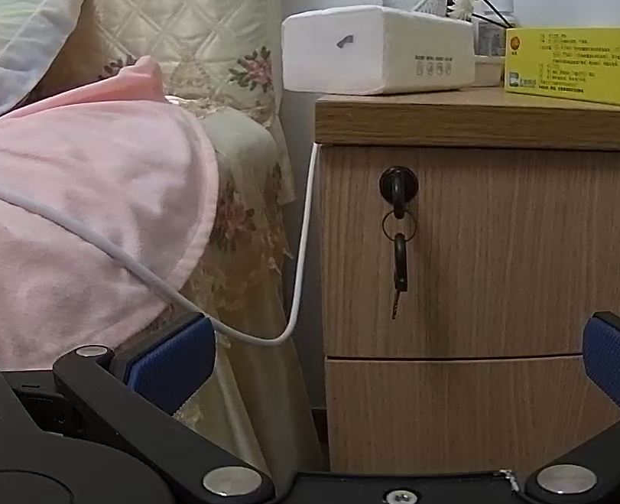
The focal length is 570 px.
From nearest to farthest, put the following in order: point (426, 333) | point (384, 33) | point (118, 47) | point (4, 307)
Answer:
point (4, 307) → point (384, 33) → point (426, 333) → point (118, 47)

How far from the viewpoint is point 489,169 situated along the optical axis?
0.325 m

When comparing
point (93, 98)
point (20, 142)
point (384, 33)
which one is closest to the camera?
point (20, 142)

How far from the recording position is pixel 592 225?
32.8 cm

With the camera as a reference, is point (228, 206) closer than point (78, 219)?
No

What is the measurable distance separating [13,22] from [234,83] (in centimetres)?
26.7

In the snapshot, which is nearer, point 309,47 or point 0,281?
point 0,281

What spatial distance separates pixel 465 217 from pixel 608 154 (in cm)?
9.8

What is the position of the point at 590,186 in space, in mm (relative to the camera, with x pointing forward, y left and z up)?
(320, -172, 37)

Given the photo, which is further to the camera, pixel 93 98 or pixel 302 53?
pixel 93 98

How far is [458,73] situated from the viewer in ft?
1.354

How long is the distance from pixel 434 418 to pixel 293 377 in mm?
188

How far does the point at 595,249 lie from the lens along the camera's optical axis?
1.093 ft

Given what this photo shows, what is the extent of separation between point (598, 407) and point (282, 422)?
11.07 inches

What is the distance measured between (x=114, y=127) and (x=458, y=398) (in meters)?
0.296

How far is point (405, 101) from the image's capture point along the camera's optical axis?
0.317m

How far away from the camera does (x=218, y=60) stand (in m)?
0.629

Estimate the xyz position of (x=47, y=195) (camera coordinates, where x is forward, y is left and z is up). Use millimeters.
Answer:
(259, 130, 24)

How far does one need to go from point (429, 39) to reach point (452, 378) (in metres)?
0.236

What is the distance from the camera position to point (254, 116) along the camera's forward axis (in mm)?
656

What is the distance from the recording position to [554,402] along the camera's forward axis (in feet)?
1.222

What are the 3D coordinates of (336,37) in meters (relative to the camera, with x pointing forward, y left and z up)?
(0.357, -0.015, 0.140)

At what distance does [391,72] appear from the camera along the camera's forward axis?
0.347 m
